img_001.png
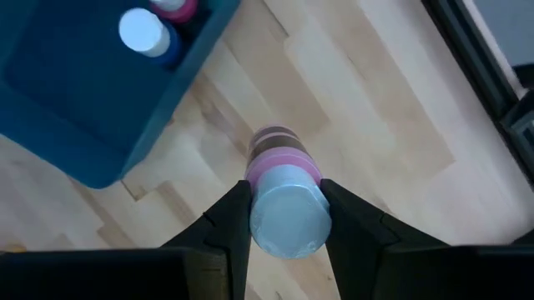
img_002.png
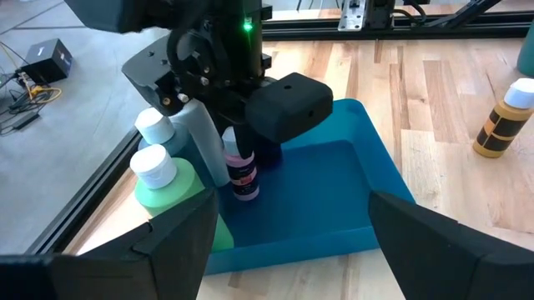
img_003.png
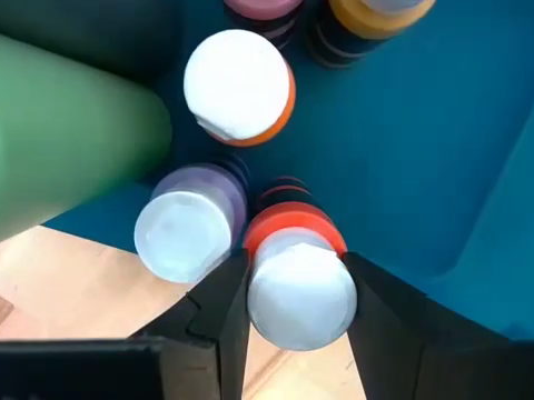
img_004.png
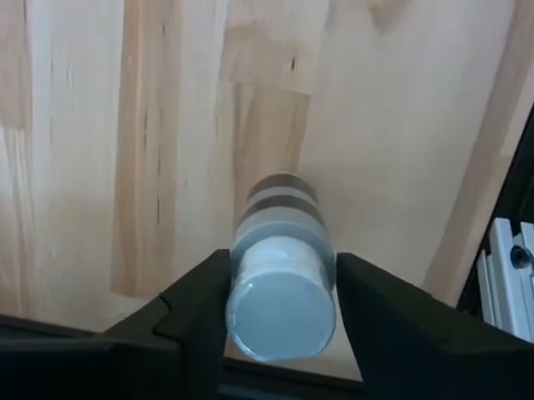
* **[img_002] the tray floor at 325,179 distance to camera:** 0.358 metres
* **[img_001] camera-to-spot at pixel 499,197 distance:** 0.293 metres
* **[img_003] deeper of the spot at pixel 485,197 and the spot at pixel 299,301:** The spot at pixel 485,197
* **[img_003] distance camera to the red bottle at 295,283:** 0.086 metres
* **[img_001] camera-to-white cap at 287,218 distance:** 0.086 metres
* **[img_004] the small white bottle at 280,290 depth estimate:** 0.085 metres
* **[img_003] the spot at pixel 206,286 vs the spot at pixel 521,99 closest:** The spot at pixel 206,286
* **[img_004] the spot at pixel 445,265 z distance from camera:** 0.185 metres
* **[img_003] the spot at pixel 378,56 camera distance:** 0.187 metres
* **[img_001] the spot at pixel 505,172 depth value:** 0.290 metres
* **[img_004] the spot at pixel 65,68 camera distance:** 0.163 metres
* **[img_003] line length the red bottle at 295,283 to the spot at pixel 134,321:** 0.163 metres
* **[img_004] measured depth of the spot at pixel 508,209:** 0.177 metres
